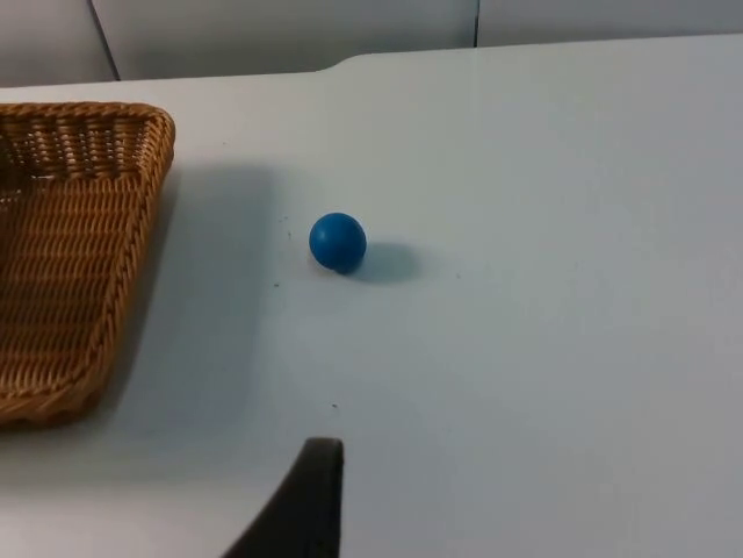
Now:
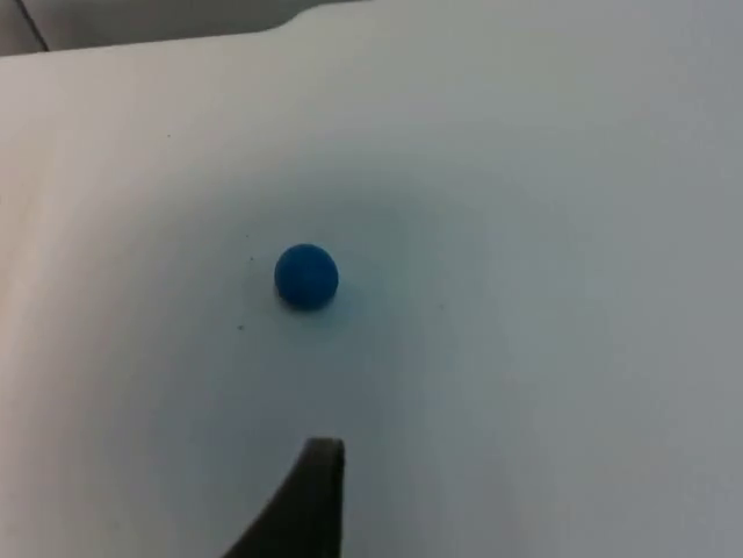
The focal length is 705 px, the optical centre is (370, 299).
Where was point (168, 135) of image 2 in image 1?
[225, 142]
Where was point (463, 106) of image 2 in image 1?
[487, 127]
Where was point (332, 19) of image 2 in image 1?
[374, 64]
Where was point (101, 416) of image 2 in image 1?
[145, 349]
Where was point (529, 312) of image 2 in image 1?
[543, 281]
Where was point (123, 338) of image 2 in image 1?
[170, 290]
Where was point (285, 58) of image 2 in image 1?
[331, 90]
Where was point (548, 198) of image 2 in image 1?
[561, 196]
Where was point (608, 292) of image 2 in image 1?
[616, 268]
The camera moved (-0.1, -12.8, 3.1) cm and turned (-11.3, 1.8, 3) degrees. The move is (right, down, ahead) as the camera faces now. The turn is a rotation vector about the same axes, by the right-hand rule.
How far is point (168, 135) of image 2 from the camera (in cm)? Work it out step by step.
Same point in image 1: (225, 142)
Lens distortion: small
Without the rotation = (225, 142) rotated by (11.3, -1.8, -3) degrees = (179, -5)
Shift in y = -5 − 135 = -140 px
Pixels from centre = -5 − 299 = -304 px
Depth = (focal length × move down − pixels from centre × move ahead) / shift = (705 × (-12.8) − (-304) × 3.1) / (-140) = (-9024 − (-942.4)) / (-140) = -8081.6 / (-140) = 57.7 cm
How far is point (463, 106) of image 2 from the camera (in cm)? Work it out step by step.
Same point in image 1: (487, 127)
Lens distortion: small
Without the rotation = (487, 127) rotated by (11.3, -1.8, -3) degrees = (458, -35)
Shift in y = -35 − 106 = -141 px
Pixels from centre = -35 − 299 = -334 px
Depth = (focal length × move down − pixels from centre × move ahead) / shift = (705 × (-12.8) − (-334) × 3.1) / (-141) = (-9024 − (-1035.4)) / (-141) = -7988.6 / (-141) = 56.7 cm
